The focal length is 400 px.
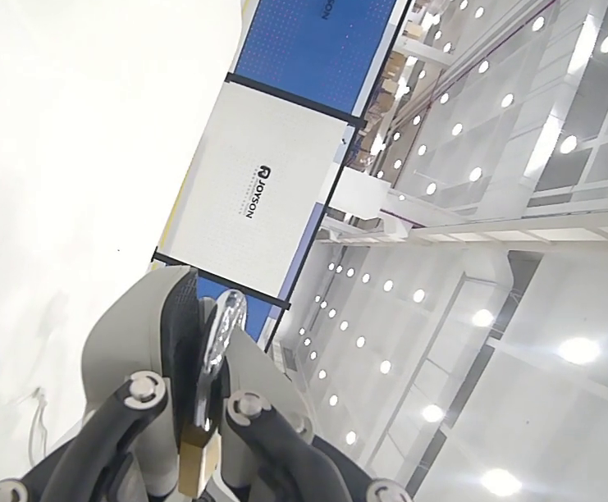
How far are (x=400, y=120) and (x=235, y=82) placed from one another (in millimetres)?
12618

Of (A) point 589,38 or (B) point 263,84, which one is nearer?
(B) point 263,84

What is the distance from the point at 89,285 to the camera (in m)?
0.34

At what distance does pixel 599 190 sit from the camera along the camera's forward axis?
8.06 m

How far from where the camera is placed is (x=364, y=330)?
13.37 metres

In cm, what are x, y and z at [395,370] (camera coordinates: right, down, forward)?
(255.9, 336.8, 1158.3)

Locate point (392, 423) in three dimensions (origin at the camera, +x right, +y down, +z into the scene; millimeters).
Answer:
(2438, 4680, 10924)

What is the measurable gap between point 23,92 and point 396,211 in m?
12.07

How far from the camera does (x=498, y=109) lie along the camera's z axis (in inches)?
440.46

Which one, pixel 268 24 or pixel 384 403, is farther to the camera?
pixel 384 403

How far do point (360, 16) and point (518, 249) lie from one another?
828.2cm

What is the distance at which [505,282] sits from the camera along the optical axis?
9748mm

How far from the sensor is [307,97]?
2.98m

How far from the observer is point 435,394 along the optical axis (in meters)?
10.13

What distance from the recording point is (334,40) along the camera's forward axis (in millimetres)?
2957

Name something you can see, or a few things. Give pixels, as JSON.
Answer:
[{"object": "silver shackle", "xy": [221, 339]}, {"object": "lock", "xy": [199, 463]}]

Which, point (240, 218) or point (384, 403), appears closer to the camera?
point (240, 218)

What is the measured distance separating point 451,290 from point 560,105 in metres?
4.48
